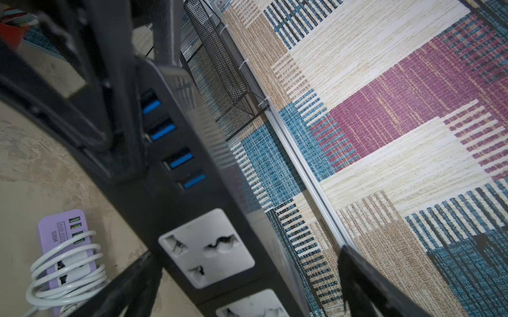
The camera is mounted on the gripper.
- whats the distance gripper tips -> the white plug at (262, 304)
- 2.0 cm
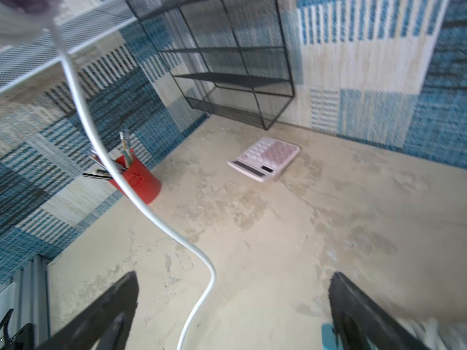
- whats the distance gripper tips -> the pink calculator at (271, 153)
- 41.2 cm
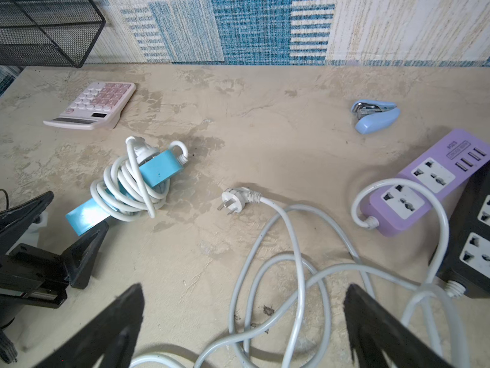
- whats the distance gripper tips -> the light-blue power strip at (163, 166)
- 23.4 cm
